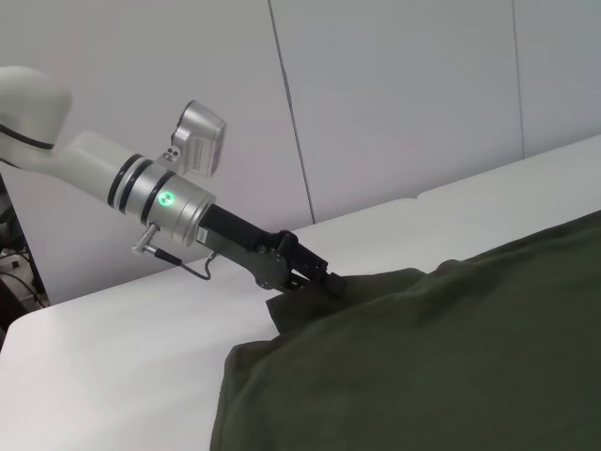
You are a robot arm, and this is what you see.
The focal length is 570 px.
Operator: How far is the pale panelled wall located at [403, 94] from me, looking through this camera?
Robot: About 0.878 metres
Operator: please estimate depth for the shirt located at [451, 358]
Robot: About 0.462 metres
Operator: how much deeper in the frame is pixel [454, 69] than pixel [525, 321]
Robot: About 0.401 metres
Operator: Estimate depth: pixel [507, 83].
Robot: About 0.929 metres
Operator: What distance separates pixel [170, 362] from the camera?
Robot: About 0.570 metres
